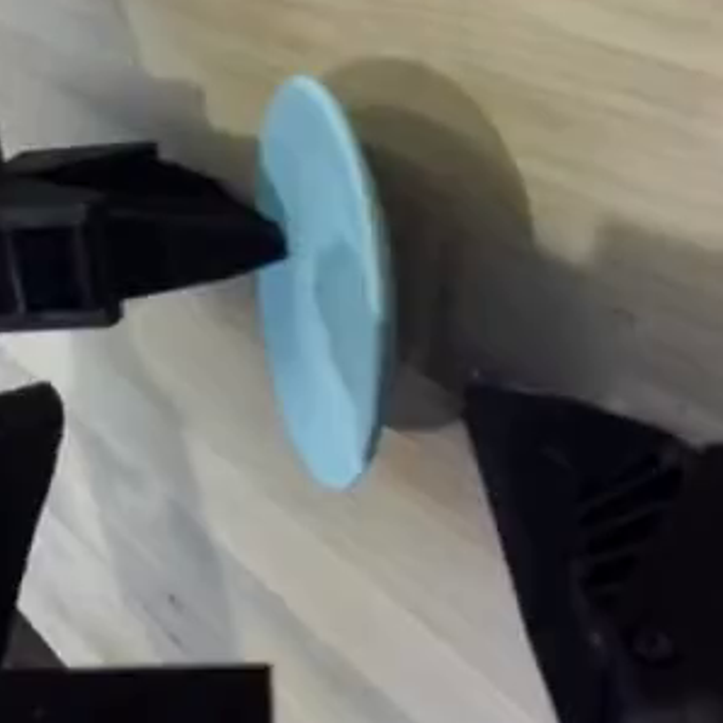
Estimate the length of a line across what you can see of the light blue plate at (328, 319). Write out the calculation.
Real size ~ 10.9 cm
Edges: (321, 85), (330, 485)
Apparent size = sqrt((330 - 321)**2 + (485 - 85)**2) = 400 px
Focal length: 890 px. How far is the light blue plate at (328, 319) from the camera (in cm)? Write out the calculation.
Depth = focal length * real size / apparent size = 890 * 10.9 / 400 = 24.3 cm
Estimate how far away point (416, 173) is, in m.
0.249
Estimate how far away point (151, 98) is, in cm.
33.0
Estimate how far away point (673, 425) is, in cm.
21.3
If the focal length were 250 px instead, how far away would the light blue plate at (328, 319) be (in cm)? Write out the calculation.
Depth = focal length * real size / apparent size = 250 * 10.9 / 400 = 6.8 cm
